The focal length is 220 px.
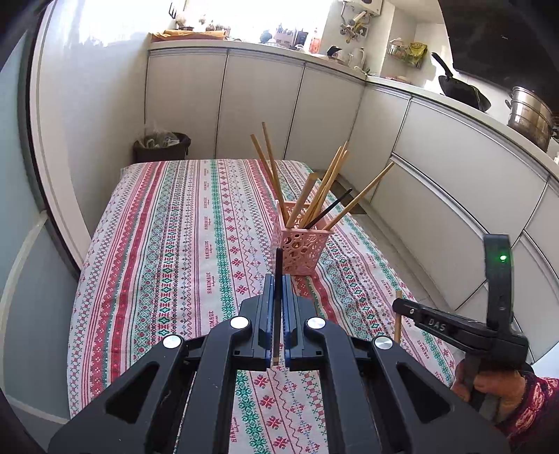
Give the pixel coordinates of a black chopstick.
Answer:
(278,276)

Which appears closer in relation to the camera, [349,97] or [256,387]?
[256,387]

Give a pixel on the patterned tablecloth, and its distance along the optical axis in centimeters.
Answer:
(168, 244), 34.1 centimeters

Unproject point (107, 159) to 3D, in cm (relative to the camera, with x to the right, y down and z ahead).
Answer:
(-56.3, -22.5, 51.1)

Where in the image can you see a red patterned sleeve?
[524, 402]

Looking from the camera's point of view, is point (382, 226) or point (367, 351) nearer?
point (367, 351)

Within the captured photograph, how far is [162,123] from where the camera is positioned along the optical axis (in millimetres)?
873

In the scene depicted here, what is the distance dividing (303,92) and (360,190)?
63.7 centimetres

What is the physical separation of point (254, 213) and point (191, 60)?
86.7 cm

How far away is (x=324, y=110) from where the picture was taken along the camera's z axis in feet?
3.495

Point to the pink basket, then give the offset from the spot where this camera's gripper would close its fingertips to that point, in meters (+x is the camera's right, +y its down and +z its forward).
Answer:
(303, 244), offset (0.035, -0.012, 0.177)

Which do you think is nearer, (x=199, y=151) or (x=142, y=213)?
(x=142, y=213)

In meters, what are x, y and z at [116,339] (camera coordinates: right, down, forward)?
(-0.211, 0.144, 0.190)

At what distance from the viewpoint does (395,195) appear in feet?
3.023

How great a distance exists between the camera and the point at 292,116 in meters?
1.051

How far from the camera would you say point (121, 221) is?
0.348 m

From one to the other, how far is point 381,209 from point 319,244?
866 millimetres

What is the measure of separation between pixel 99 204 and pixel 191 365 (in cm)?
67.5

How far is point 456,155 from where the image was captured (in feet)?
1.891

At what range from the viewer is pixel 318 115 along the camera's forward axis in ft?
3.552

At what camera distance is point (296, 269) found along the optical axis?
343mm
